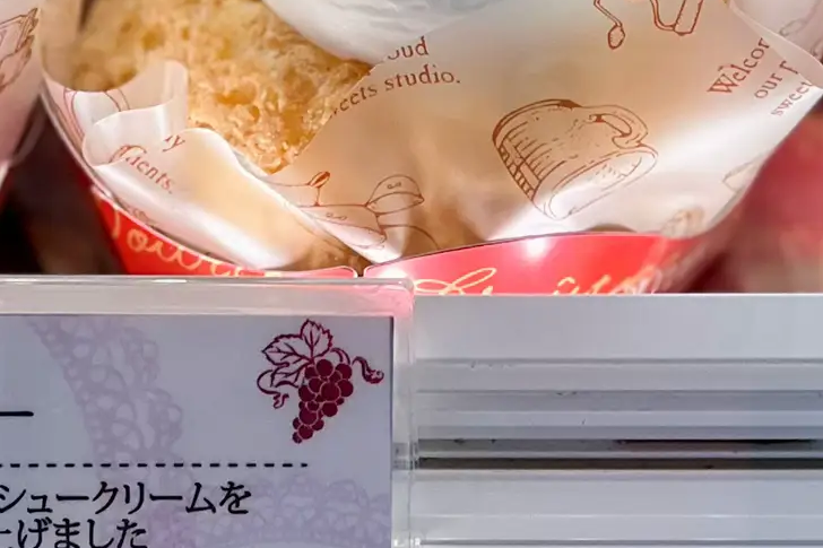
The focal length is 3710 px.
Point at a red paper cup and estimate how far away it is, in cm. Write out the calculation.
Pixel: (455, 264)
Endpoints: (114, 249), (712, 259)
Apparent size = sqrt((712 - 114)^2 + (259 - 249)^2) = 598 px
Real size: about 7.6 cm
Depth = focal length * real size / apparent size = 3710 * 7.6 / 598 = 47.2 cm
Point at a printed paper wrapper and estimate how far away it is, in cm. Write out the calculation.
Pixel: (488, 144)
Endpoints: (101, 212), (821, 81)
Apparent size = sqrt((821 - 101)^2 + (212 - 81)^2) = 732 px
Real size: about 8.8 cm
Depth = focal length * real size / apparent size = 3710 * 8.8 / 732 = 44.6 cm
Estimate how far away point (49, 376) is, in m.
0.393
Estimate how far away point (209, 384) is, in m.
0.392
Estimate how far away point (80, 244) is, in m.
0.504
